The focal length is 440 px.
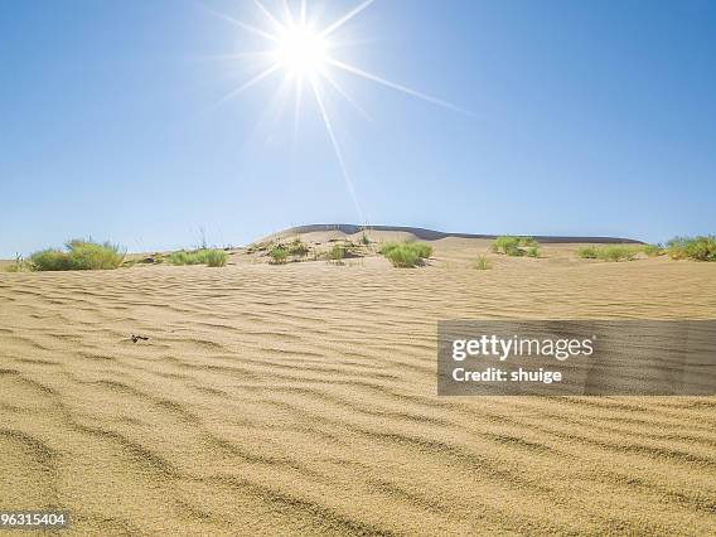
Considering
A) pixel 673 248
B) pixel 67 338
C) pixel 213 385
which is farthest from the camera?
pixel 673 248

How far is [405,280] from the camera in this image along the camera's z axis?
6926mm

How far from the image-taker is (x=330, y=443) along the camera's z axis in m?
1.60

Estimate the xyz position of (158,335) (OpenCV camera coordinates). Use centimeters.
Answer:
(-141, 48, 317)

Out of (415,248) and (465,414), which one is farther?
(415,248)

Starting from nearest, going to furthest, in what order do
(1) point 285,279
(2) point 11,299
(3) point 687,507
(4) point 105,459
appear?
(3) point 687,507
(4) point 105,459
(2) point 11,299
(1) point 285,279

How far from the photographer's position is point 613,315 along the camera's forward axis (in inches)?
150

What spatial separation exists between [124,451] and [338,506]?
0.81 metres

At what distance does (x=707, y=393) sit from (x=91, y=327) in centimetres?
389

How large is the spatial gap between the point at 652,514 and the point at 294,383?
1.52 m

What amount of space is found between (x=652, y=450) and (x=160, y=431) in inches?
69.8

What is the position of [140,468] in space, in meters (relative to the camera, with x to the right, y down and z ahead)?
(-0.70, 0.65, 1.44)

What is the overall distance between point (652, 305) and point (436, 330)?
8.01 feet

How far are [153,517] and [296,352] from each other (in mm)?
1585

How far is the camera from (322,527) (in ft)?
3.81

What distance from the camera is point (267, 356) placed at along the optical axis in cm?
270

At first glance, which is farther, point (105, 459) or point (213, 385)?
point (213, 385)

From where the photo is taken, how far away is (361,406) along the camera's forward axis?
1.92m

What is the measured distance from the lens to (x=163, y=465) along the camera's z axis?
1.46m

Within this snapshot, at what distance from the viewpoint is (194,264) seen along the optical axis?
42.8ft

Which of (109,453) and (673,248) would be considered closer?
(109,453)

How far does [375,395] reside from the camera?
6.74 ft

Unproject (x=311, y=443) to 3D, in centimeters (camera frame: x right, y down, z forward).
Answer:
(-17, 63, 160)
